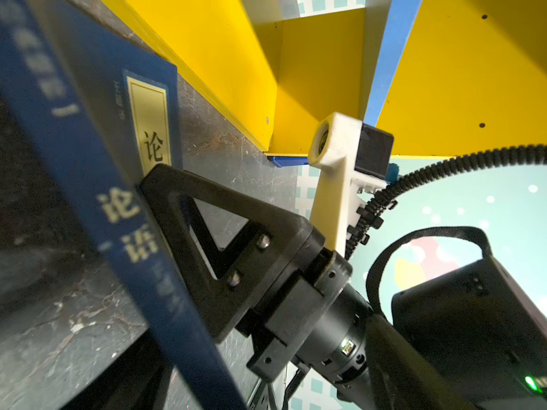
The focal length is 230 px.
est. distance the spot at pixel (88, 319) to the spot at pixel (209, 68) (centimeters): 17.2
est. distance the spot at pixel (21, 344) to the spot at pixel (109, 287) (centimeters): 3.7
est. distance the spot at pixel (342, 349) to the spot at pixel (108, 319) (centimeters): 13.5
farther of the spot at pixel (209, 68) and the spot at pixel (108, 319): spot at pixel (209, 68)
the spot at pixel (21, 344) depth value (centimeters): 8.9
the spot at pixel (468, 352) camera distance (centimeters): 11.9
depth of the spot at pixel (342, 349) (centimeters): 14.2
